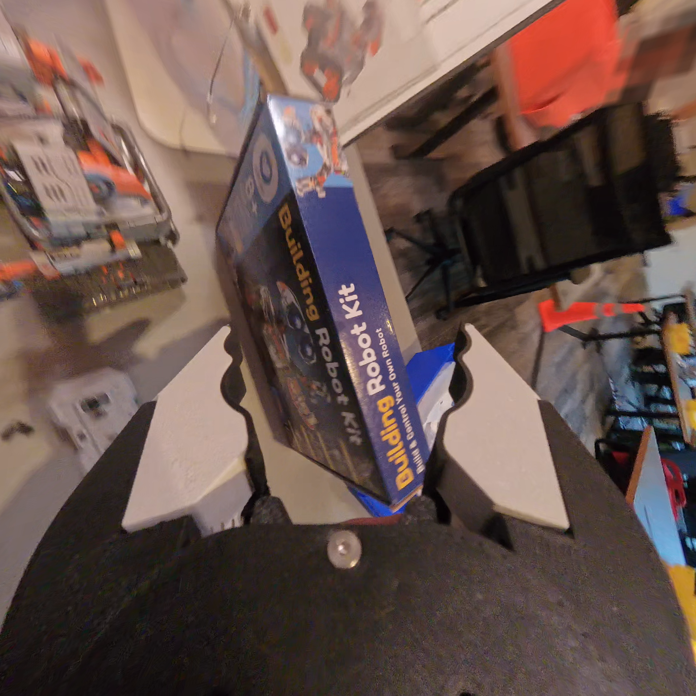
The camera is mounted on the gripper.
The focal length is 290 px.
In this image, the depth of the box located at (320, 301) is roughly 22 cm.
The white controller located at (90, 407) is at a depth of 27 cm.
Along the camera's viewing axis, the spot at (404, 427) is 24 cm out.
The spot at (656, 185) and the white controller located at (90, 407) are 130 cm apart.
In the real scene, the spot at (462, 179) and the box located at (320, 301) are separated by 249 cm, point to point.
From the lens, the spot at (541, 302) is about 285 cm away.
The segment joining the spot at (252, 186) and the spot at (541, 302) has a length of 328 cm.
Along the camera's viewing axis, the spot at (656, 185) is 79 cm out.
